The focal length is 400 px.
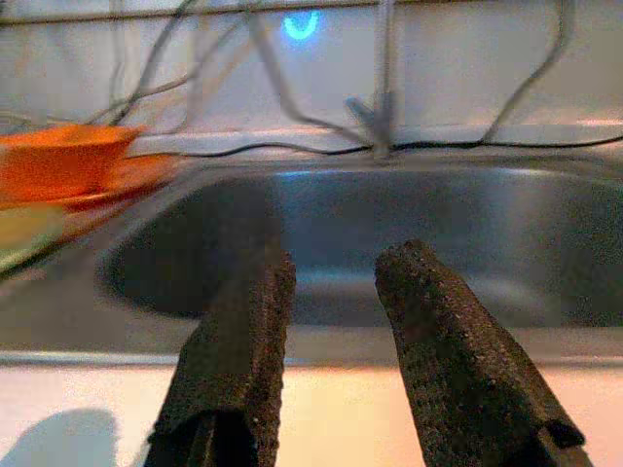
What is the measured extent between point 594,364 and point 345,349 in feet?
0.297

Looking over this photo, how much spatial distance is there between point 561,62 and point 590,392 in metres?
0.527

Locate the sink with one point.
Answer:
(390, 224)

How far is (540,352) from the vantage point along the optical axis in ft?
0.482

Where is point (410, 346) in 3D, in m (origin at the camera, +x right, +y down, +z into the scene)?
(0.023, 0.026, 0.086)

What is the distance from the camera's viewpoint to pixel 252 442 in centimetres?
6.1

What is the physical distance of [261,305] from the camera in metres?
0.074

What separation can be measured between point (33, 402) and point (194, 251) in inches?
11.48

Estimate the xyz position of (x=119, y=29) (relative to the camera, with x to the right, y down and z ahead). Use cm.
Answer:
(-25.6, -27.1, 53.3)

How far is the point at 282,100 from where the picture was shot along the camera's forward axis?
0.555m

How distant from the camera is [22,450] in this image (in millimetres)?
123

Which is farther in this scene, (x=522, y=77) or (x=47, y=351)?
(x=522, y=77)

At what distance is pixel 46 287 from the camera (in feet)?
0.738

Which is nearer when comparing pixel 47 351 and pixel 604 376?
pixel 604 376

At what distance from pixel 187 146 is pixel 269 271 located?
545 mm

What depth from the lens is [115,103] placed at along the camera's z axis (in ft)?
1.859

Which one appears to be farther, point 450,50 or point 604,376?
point 450,50

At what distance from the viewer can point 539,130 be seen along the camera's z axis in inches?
21.56
